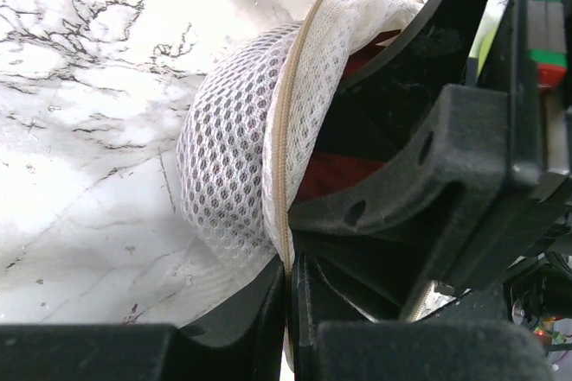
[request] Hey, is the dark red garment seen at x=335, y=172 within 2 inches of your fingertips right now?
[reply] nope
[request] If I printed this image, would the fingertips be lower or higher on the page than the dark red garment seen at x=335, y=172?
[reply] lower
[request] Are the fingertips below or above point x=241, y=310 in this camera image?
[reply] above
